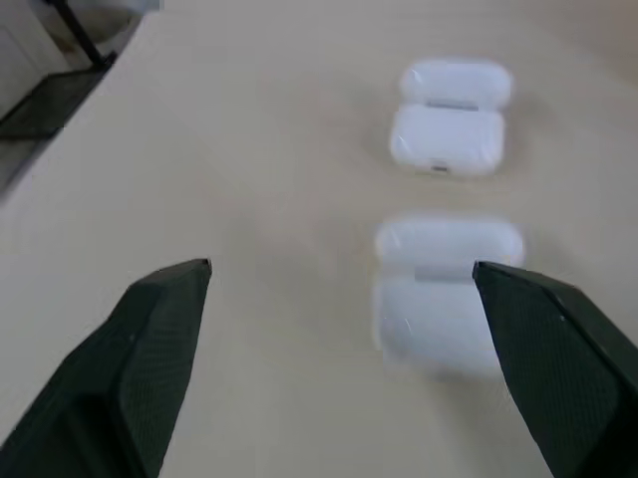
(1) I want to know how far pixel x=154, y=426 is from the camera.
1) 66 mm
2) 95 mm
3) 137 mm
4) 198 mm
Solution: 1) 66 mm
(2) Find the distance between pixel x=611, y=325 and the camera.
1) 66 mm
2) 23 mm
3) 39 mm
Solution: 1) 66 mm
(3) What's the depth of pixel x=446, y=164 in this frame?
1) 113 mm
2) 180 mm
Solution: 2) 180 mm
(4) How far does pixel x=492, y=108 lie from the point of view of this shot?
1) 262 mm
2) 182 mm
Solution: 2) 182 mm
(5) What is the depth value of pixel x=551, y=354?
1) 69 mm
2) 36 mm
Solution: 1) 69 mm
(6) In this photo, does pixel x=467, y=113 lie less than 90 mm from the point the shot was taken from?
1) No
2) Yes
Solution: 1) No
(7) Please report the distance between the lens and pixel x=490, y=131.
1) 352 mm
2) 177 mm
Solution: 2) 177 mm
